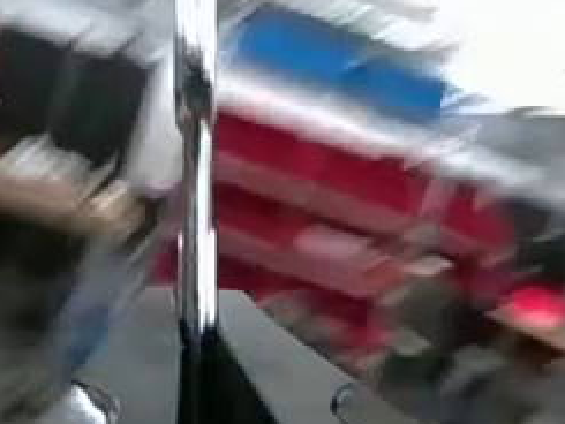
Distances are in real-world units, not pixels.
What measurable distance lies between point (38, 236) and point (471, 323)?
224.0cm

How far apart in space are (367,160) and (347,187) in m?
0.17

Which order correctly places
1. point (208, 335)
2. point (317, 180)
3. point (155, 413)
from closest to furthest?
point (155, 413)
point (208, 335)
point (317, 180)

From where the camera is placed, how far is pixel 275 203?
359.9cm

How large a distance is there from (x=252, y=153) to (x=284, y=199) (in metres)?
0.27

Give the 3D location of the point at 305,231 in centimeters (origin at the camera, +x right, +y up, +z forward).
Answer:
(9.0, -9.2, 364.5)

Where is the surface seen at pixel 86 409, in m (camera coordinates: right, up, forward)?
(-0.018, -0.018, 0.067)

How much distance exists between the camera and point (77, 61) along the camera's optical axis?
129.21 inches

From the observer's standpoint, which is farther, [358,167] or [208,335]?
[358,167]

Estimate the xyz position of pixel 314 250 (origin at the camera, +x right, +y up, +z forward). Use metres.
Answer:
(0.133, -0.179, 3.665)

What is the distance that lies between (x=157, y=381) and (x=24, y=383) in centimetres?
252.6

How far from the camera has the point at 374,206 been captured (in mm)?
3711

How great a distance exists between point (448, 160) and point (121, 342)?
3894mm

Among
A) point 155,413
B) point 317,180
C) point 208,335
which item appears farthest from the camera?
point 317,180

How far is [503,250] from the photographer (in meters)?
4.00

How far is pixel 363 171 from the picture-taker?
3.69 meters

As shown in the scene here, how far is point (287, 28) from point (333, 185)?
2.537 ft

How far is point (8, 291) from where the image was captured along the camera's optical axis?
272.9cm

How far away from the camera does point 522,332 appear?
4.02 metres

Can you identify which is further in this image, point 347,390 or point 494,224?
point 494,224

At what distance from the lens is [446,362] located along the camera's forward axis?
3.95 metres

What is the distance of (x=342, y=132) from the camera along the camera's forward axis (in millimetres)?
3686

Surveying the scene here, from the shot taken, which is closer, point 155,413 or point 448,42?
point 155,413
